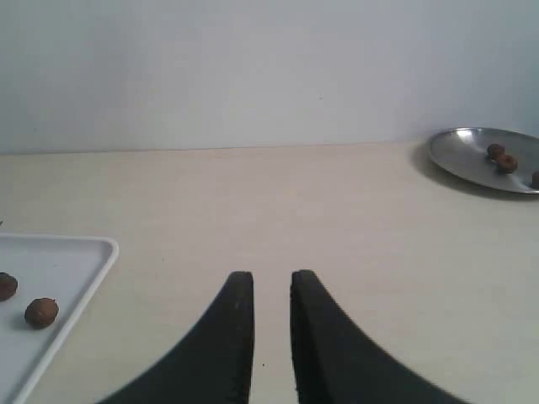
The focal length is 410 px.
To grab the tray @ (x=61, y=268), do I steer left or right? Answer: left
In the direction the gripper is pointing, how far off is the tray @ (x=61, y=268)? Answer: 10.8 in
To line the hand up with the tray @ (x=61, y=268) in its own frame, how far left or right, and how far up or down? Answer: left by 8.3 in, down by 6.1 in
